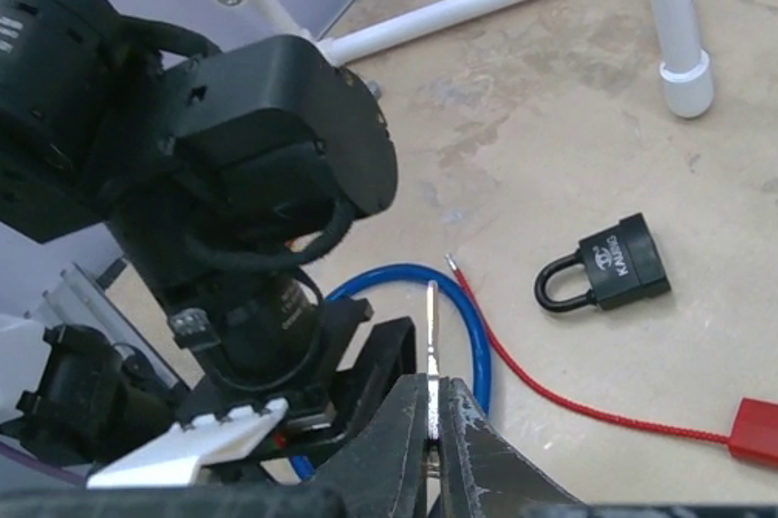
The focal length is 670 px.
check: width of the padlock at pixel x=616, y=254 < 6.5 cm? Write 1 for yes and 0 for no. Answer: 1
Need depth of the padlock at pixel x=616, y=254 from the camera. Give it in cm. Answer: ~44.6 cm
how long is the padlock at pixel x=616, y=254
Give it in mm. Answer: ~89 mm
